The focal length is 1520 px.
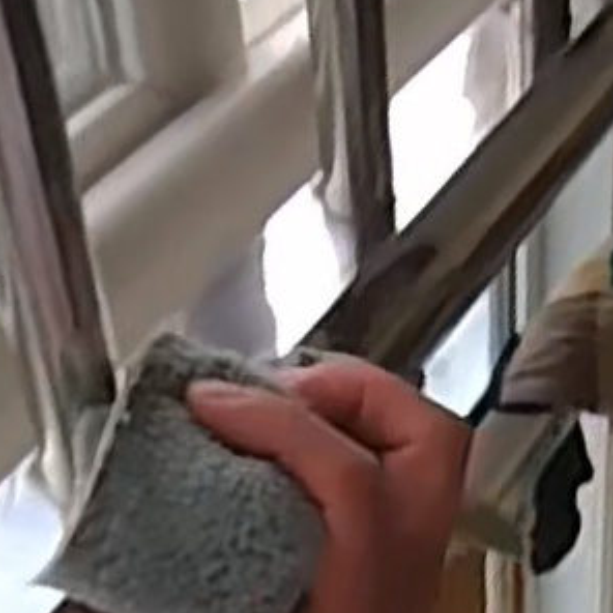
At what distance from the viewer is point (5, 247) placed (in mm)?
326

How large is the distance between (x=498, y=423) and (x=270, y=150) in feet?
0.688

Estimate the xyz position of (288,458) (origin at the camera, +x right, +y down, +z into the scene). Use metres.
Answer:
(-0.004, 0.035, 0.360)

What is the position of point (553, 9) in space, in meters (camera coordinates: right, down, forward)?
(0.086, -0.104, 0.521)

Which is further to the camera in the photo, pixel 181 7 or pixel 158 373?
pixel 181 7

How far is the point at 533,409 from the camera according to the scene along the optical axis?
63.5 cm

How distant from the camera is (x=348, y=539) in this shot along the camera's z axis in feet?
1.193

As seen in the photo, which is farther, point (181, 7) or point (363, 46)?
point (181, 7)

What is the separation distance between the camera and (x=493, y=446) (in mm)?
634

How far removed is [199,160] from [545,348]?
9.42 inches

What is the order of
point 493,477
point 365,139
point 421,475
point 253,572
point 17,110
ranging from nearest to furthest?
1. point 17,110
2. point 253,572
3. point 421,475
4. point 365,139
5. point 493,477

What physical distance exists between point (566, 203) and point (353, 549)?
0.519 meters

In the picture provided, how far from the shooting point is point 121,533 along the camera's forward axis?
33.3cm

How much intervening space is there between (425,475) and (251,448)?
49 mm

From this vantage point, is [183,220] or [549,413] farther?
[549,413]

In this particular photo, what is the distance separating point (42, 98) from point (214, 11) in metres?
0.188

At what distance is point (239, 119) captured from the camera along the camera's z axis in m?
0.464

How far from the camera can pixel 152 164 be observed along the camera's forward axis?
0.457m

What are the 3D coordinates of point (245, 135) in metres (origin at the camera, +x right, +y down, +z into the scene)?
(-0.019, -0.053, 0.467)

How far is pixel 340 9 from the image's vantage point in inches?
16.04

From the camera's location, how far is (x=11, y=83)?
30.6 cm

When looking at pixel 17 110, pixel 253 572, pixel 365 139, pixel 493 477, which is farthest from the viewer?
pixel 493 477

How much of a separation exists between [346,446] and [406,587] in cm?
4.5
